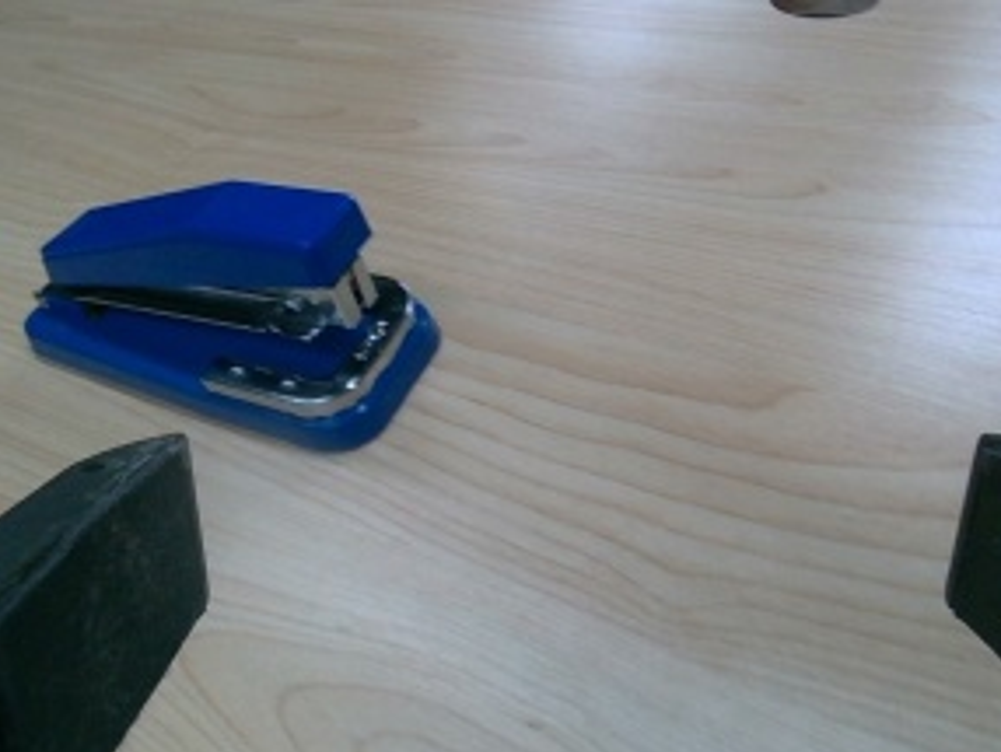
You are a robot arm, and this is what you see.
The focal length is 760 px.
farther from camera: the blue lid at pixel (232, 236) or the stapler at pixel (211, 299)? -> The stapler.
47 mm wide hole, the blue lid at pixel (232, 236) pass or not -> Yep.
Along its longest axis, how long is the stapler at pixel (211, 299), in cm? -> 12.0 cm.
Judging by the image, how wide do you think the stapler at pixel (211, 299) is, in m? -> 0.067 m.
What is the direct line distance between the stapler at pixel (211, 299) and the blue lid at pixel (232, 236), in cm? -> 3.7 cm.
